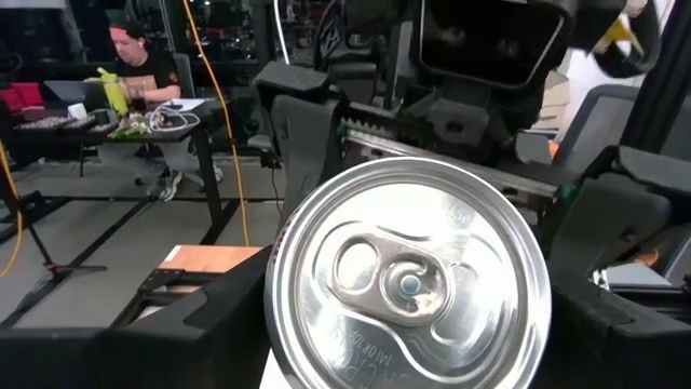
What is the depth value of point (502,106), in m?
0.137 m
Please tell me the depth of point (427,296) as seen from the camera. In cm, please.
6.7 cm
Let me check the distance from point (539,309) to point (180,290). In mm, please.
658 mm
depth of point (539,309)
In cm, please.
6.8 cm
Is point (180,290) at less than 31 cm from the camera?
no
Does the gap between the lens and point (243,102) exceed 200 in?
no
